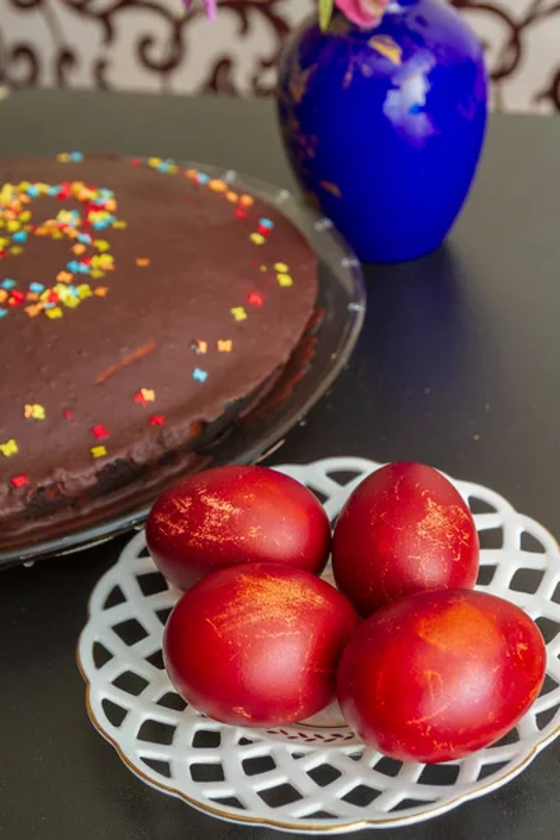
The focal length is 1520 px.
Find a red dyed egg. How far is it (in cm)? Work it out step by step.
Pixel: (440, 674)
Edges: (340, 706), (542, 641)
Span in pixels = √((542 - 340)² + (706 - 641)²) = 212 px
Real span ≈ 5.4 cm
Depth = focal length × real span / span in pixels = 1520 × 5.4 / 212 = 38.7 cm
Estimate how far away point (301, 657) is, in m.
0.40
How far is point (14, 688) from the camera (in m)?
0.46
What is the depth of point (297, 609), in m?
0.40
